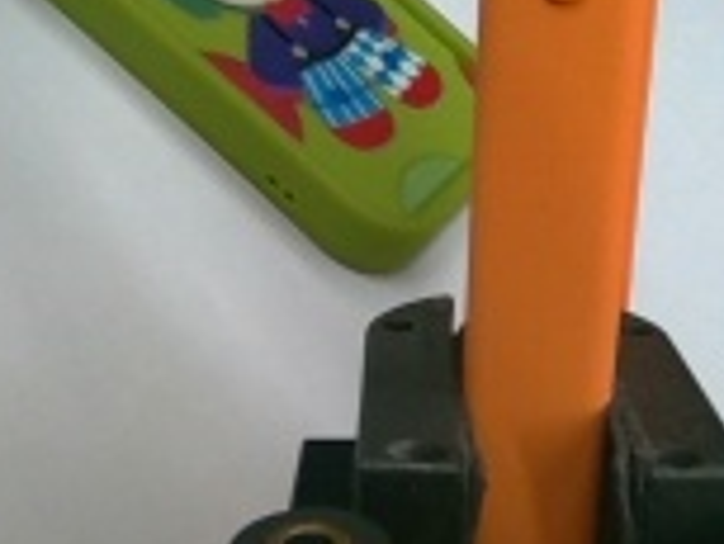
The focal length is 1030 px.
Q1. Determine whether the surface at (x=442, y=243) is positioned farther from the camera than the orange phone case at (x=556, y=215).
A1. Yes.

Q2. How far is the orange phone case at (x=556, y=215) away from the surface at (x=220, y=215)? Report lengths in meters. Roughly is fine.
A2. It comes to 0.13 m.

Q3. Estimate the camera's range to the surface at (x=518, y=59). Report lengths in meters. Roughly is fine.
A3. The camera is 0.07 m from the surface at (x=518, y=59).

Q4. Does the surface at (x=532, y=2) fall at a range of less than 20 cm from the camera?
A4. Yes.

